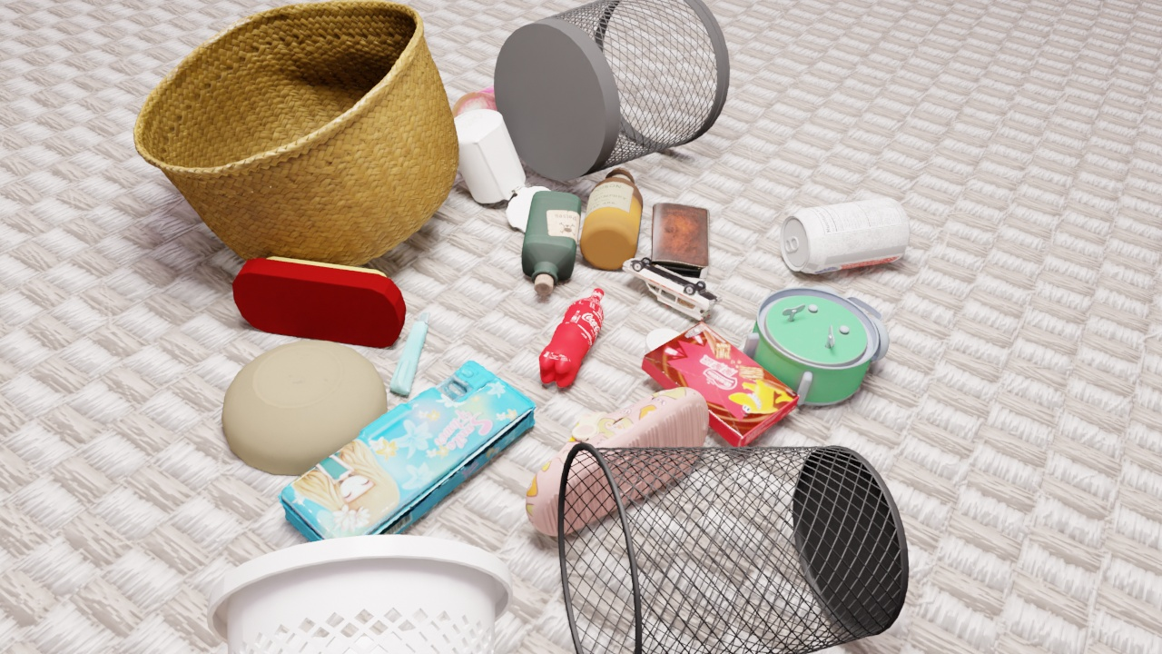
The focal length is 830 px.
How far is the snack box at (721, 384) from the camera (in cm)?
82.5
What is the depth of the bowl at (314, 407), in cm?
78.2
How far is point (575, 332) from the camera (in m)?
0.850
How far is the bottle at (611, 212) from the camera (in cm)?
101.4
